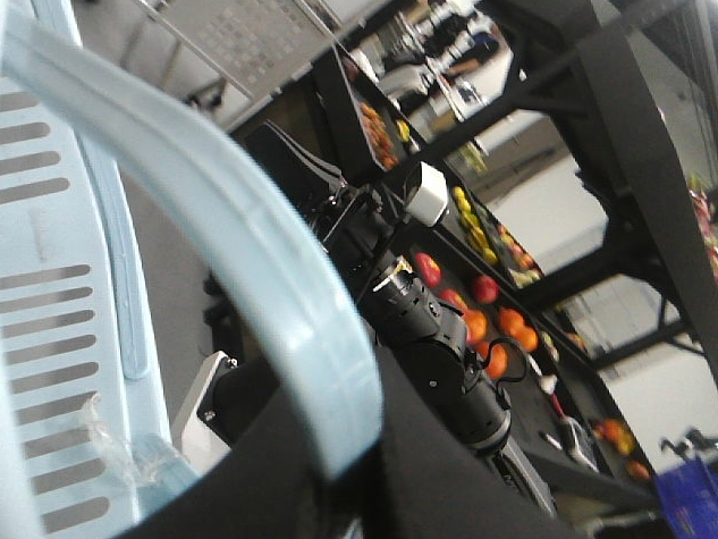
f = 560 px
Measured from the camera, the closer of the spot at pixel (89, 421) and the basket @ (222, 212) is the basket @ (222, 212).
Looking through the camera, the spot at pixel (264, 224) is about 8.2 centimetres away.
From the viewpoint of this photo, the spot at pixel (24, 254) is 27.7 centimetres away.
